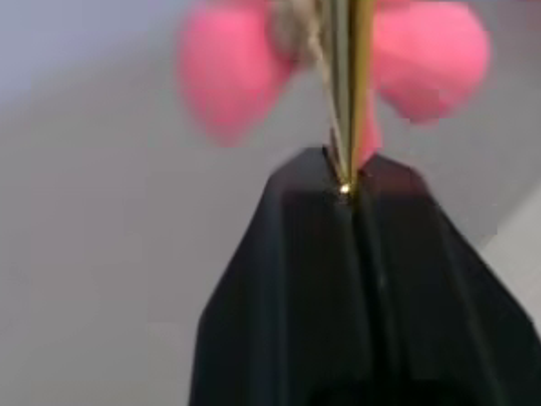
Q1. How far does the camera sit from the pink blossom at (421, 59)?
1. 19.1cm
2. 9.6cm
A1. 2

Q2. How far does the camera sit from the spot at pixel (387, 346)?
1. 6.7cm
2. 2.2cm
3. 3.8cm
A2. 1

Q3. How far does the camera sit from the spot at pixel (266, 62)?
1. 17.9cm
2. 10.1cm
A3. 2

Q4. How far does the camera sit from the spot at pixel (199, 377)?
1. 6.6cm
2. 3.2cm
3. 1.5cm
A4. 1

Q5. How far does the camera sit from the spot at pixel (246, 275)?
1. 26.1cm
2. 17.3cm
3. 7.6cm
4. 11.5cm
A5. 3

